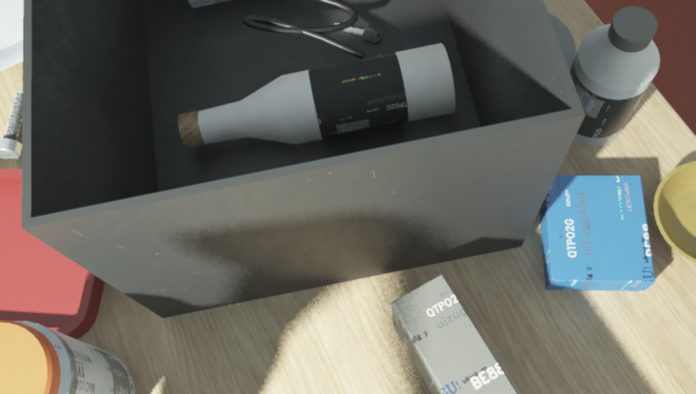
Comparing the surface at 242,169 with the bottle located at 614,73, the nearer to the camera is the bottle located at 614,73.
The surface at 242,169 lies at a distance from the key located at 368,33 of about 6.9 inches.
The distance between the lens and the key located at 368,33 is 25.2 inches.
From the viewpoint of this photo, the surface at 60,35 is 17.6 inches away.
